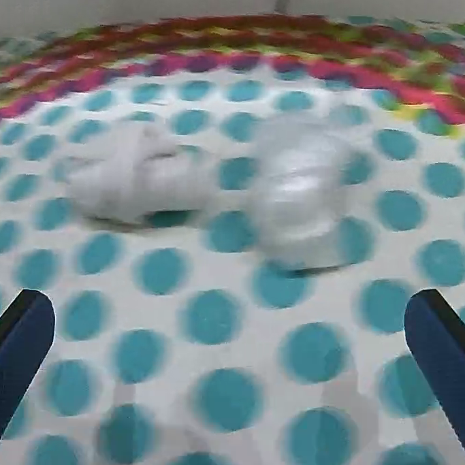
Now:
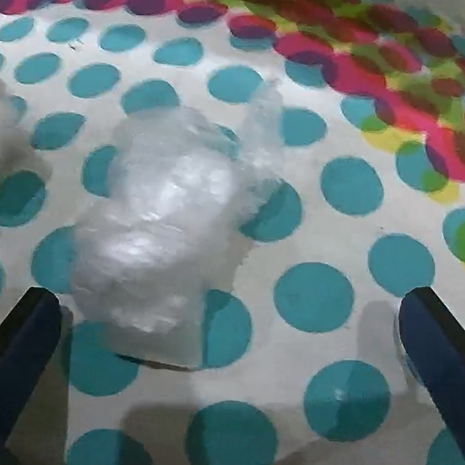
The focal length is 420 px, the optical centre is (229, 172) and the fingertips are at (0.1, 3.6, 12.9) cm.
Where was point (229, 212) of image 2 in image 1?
[335, 164]
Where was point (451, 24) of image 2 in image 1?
[421, 26]
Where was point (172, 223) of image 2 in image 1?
[313, 171]
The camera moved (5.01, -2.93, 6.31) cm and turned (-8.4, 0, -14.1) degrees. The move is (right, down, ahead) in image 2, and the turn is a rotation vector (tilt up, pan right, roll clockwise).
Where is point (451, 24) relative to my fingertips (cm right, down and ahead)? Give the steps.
Same point in image 1: (421, 26)
Lens distortion: too large to triangulate
Depth ≈ 22.4 cm
Right of the camera ≈ 13.9 cm
Down from the camera ≈ -9.2 cm
Offset = (right, down, depth) - fingertips = (13.9, -9.2, 22.4) - (0.1, 3.6, 12.9) = (13.8, -12.8, 9.5) cm
Between the fingers? no
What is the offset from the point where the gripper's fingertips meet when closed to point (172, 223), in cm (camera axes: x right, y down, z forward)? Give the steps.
Same point in image 1: (313, 171)
Lens distortion: small
Corrected for the turn = (313, 171) rotated by (8.4, 0, 14.1) degrees = (319, 130)
Disparity in x = 319 - 172 = 147 px
Pixels from centre = 319 - 229 = 90 px
Depth = (focal length · move right - pixels from centre · move ahead) / disparity = (420 · 5.01 - 90 · 6.31) / 147 = (2104.2 - 567.9) / 147 = 1536.3 / 147 = 10.5 cm
Right of the camera = (x - centre x) · depth / focal length = (172 - 229) · 10.5 / 420 = -1.4 cm
Down from the camera = (y - centre y) · depth / focal length = (223 - 172) · 10.5 / 420 = 1.3 cm
Offset = (right, down, depth) - fingertips = (-1.4, 1.3, 10.5) - (0.1, 3.6, 12.9) = (-1.5, -2.3, -2.4) cm
Between the fingers? no
